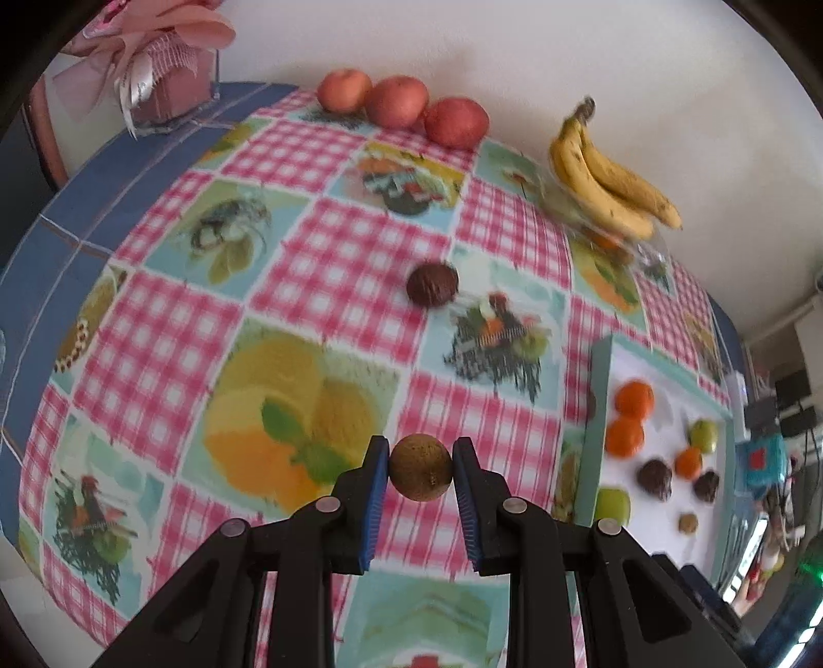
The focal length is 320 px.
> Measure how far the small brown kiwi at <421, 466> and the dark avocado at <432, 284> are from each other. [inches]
I get 4.9 inches.
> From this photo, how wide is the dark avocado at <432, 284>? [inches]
It measures about 1.4 inches.
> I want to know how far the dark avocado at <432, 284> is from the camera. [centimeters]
Depth: 19.4 centimeters.
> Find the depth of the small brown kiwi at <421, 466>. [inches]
Roughly 4.0 inches from the viewpoint.
